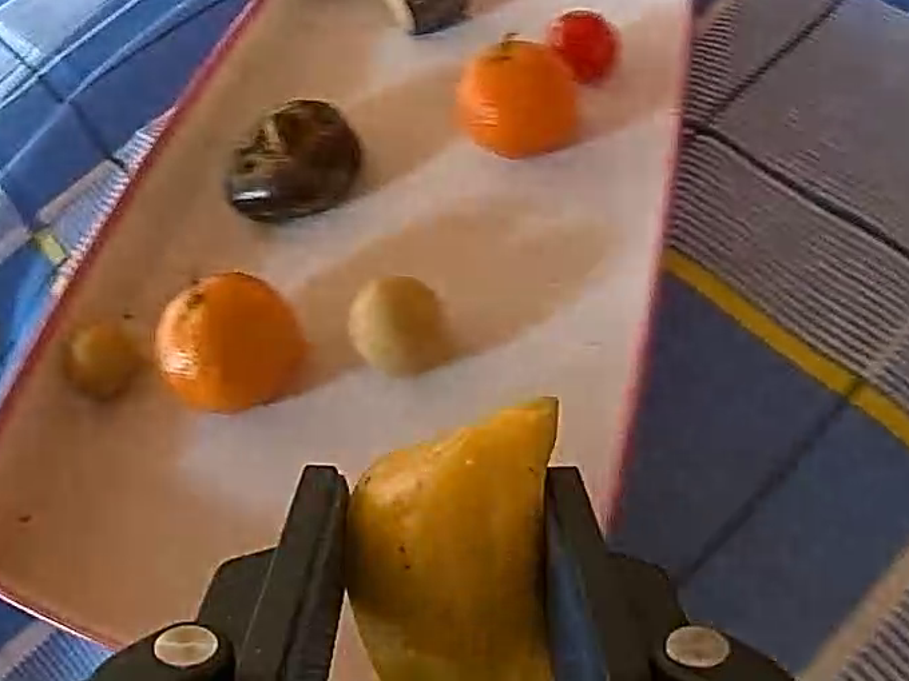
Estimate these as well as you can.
> Stitching this image onto the left end of a panorama, would the dark round fruit at (296,166) sit nearer the stitch line than the far edge?
no
> If the photo were rotated 90 degrees clockwise, which would be further left: the dark round fruit at (296,166) or the pale yellow fruit at (400,329)?
the pale yellow fruit
> Rotating the picture 90 degrees counterclockwise, which would sit farther right, the dark round fruit at (296,166) or the yellow fruit wedge at (444,546)?
the yellow fruit wedge
> If this photo were rotated a quarter turn clockwise, which part would the pink-rimmed tray at (95,516) end up in, bottom or top?
top
> Would a gripper moving from the dark round fruit at (296,166) to the yellow fruit wedge at (444,546) need to go leftward in the frame?
no
> With focus locked on the yellow fruit wedge at (444,546), does the dark round fruit at (296,166) sit in front of the focus or behind the focus?
behind the focus
